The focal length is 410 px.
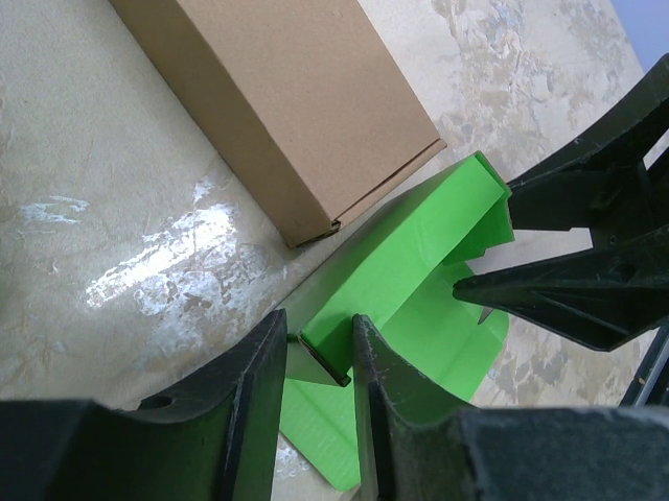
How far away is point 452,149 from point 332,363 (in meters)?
0.217

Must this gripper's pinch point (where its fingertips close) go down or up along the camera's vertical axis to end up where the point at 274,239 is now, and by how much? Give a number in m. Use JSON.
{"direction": "up", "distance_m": 0.032}

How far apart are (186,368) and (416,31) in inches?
11.08

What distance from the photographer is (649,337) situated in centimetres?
40.0

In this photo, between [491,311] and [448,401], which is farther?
[491,311]

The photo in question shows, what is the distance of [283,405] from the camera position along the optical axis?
0.207 m

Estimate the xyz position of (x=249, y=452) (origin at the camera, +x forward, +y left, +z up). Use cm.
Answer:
(8.3, 1.9, -4.1)

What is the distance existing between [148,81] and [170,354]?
13.5cm

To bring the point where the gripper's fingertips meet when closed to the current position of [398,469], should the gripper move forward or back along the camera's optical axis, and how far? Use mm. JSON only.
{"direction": "back", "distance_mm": 95}

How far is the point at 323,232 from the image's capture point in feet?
0.626

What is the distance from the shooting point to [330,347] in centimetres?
14.2

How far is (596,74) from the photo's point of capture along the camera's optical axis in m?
0.432

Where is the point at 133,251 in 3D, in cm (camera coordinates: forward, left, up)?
(18.7, 9.6, 0.1)

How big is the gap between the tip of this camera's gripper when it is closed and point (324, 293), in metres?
0.013

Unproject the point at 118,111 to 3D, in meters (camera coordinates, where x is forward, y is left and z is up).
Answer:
(0.194, 0.107, 0.069)

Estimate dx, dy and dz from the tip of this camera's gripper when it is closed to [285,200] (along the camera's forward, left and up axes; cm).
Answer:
(5.0, 1.9, 5.0)

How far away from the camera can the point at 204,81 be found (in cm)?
18.1

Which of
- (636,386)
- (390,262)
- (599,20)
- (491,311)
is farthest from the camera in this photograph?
(599,20)

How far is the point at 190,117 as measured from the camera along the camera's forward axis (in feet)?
0.690

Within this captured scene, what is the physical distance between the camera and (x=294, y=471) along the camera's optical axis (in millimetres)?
207

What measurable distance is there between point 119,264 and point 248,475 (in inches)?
5.36

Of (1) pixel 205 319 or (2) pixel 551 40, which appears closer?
(1) pixel 205 319

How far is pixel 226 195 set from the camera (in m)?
0.213

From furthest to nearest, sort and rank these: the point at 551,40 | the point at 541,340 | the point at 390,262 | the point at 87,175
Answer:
1. the point at 551,40
2. the point at 541,340
3. the point at 87,175
4. the point at 390,262

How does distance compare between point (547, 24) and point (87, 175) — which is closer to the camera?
point (87, 175)

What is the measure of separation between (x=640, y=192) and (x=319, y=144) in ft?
0.503

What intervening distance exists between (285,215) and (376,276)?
0.070 metres
